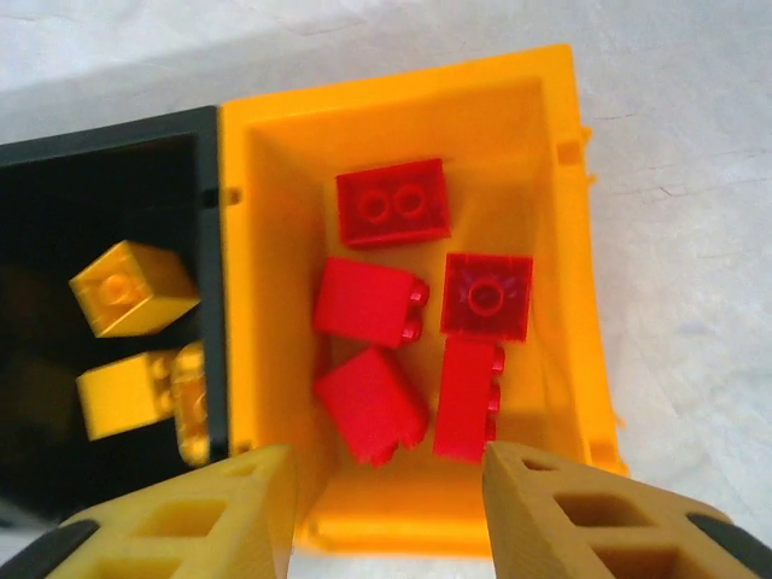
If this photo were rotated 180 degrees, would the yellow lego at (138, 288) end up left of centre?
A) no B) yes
A)
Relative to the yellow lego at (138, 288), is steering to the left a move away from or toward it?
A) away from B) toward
B)
